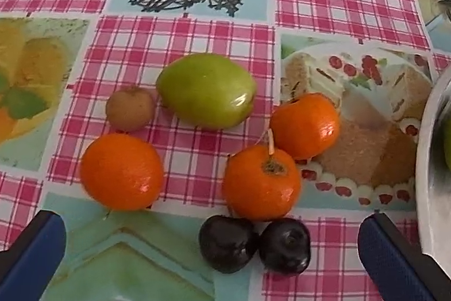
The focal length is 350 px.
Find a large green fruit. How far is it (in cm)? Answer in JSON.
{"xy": [206, 91], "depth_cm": 17.2}
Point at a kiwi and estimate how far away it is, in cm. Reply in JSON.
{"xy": [130, 108], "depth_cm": 17.9}
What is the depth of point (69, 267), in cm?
15.7
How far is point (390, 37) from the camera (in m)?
0.23
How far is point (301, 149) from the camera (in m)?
0.16
